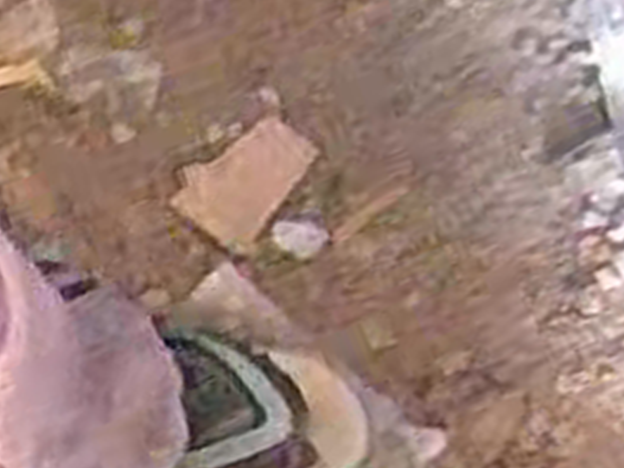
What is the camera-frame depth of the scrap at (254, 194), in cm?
134.4
